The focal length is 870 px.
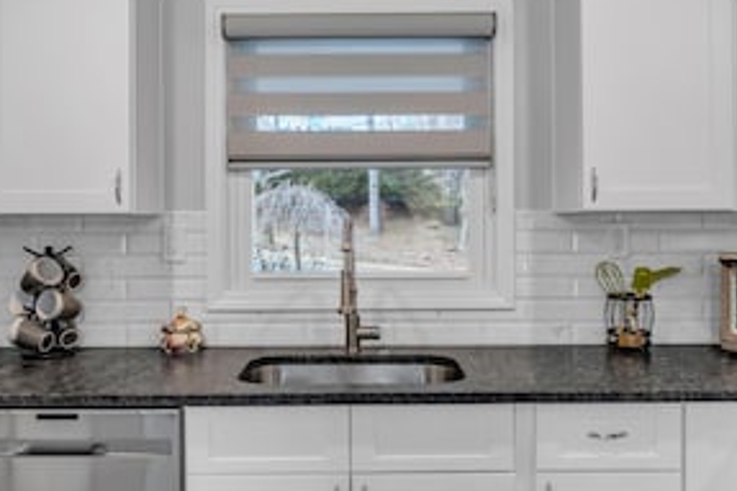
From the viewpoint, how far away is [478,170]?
288 cm

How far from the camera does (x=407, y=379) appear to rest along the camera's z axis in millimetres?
2754

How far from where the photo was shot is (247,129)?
9.22ft

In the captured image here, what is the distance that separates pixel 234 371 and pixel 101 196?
2.05ft

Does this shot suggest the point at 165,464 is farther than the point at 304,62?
No

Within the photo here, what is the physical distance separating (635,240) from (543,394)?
0.88 metres

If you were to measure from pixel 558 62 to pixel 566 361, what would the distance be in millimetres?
919

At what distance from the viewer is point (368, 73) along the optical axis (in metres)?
2.80

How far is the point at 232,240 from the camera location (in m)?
2.87

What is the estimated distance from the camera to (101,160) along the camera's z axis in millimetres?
2462

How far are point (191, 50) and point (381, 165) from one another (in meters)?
0.73

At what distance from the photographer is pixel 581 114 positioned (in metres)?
2.44

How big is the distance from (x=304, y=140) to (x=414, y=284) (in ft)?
1.95

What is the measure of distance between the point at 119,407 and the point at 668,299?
1730 millimetres

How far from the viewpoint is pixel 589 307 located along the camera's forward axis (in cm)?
282

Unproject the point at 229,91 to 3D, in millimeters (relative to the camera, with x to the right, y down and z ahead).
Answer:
(-454, -506, 2825)

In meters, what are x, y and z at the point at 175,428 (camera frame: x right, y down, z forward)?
(-0.48, 0.45, 2.16)

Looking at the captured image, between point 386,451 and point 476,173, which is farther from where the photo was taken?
point 476,173

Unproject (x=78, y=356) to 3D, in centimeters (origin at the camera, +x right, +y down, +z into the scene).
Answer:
(-90, 34, 269)

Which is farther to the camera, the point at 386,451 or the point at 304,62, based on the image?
the point at 304,62

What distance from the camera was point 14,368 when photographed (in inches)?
97.9
